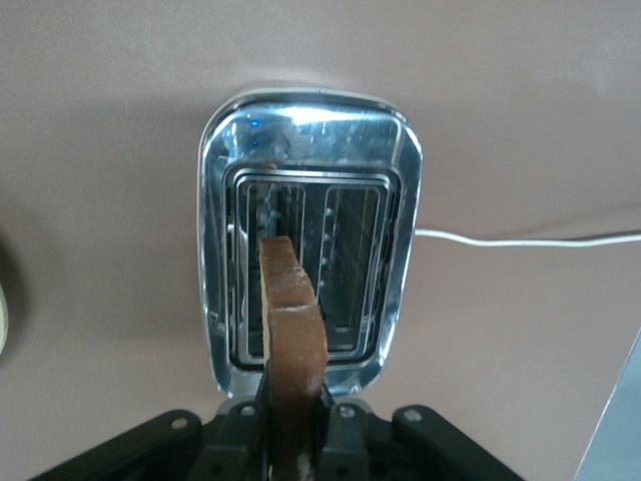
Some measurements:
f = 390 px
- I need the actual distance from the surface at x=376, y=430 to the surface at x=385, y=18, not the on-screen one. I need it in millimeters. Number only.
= 400
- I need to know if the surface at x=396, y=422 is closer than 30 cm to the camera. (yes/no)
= yes
